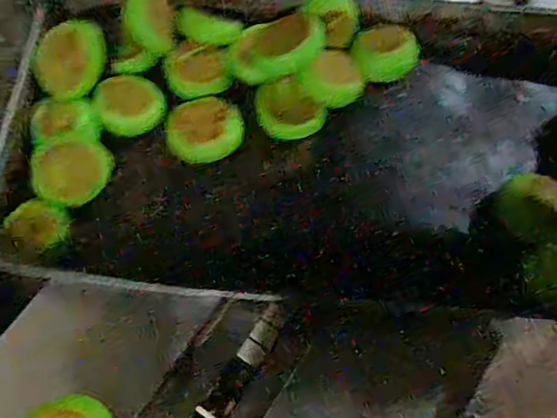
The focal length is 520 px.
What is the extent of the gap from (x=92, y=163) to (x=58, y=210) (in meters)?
0.065

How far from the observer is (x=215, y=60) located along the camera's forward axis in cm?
62.6

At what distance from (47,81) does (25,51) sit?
0.037 metres

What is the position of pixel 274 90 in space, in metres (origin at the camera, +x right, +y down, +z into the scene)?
(-0.004, -0.140, 0.621)

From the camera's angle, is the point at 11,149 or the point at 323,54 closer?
the point at 11,149

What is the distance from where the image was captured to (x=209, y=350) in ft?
1.883

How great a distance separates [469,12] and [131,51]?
417 mm

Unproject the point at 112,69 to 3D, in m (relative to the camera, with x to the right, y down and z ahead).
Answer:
(-0.198, -0.166, 0.624)

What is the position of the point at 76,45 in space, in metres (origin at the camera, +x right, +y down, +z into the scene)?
(-0.231, -0.187, 0.600)

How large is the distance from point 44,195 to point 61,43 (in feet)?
0.570

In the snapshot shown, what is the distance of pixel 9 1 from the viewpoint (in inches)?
21.83

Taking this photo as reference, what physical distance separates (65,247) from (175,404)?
203 millimetres

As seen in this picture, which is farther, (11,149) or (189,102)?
(189,102)

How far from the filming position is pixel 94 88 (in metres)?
0.613

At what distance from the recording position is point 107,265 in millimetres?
572

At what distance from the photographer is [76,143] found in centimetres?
58.9

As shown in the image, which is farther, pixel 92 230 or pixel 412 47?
pixel 412 47

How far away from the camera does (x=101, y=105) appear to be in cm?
60.9

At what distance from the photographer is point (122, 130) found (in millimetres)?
612

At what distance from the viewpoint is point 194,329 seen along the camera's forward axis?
22.68 inches

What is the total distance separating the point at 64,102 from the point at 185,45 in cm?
15.3
